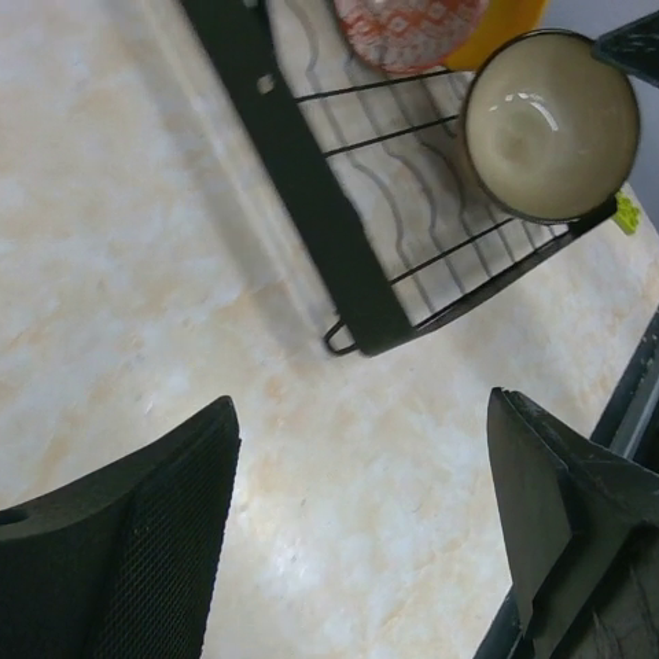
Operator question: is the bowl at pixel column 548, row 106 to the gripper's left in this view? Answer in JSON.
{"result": false}
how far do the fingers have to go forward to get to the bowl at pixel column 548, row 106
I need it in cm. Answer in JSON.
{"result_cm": 30.0}
